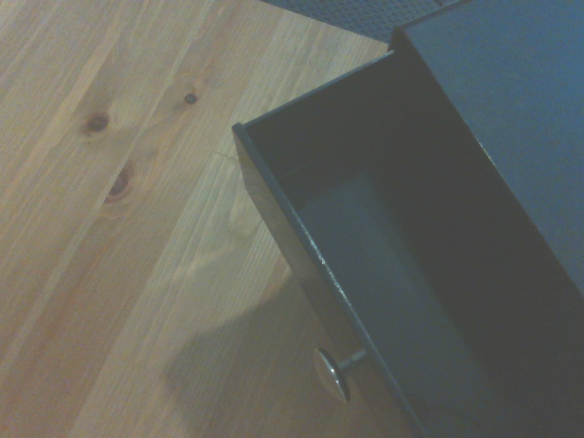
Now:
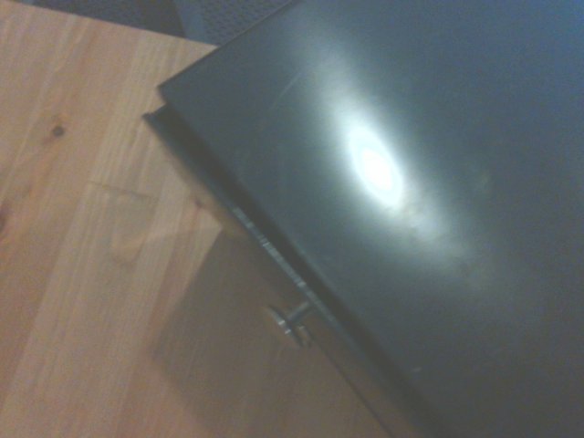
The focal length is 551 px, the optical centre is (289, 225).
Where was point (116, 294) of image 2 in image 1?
[230, 268]
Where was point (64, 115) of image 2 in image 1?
[198, 83]
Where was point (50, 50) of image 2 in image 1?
[191, 18]
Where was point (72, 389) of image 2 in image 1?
[176, 358]
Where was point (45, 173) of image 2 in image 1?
[172, 138]
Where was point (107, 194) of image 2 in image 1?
[231, 167]
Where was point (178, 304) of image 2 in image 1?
[292, 288]
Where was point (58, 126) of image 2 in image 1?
[192, 93]
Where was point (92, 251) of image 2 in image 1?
[211, 222]
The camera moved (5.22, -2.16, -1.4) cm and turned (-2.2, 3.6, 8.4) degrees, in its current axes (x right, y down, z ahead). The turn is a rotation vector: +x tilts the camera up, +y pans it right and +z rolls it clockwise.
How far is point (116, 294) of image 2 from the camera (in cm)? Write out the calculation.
In image 1: (230, 268)
Lens distortion: small
Without the rotation = (230, 268) rotated by (2.2, -3.6, -8.4) degrees = (200, 258)
Disparity in x = 200 - 116 = 84 px
Pixels from centre = 200 - 289 = -89 px
Depth = (focal length × move right - pixels from centre × move ahead) / disparity = (551 × 5.22 - (-89) × (-1.4)) / 84 = (2876.22 - 124.6) / 84 = 2751.62 / 84 = 32.8 cm
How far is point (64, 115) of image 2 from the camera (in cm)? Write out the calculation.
In image 1: (198, 83)
Lens distortion: small
Without the rotation = (198, 83) rotated by (2.2, -3.6, -8.4) degrees = (139, 76)
Disparity in x = 139 - 64 = 75 px
Pixels from centre = 139 - 289 = -150 px
Depth = (focal length × move right - pixels from centre × move ahead) / disparity = (551 × 5.22 - (-150) × (-1.4)) / 75 = (2876.22 - 210) / 75 = 2666.22 / 75 = 35.5 cm
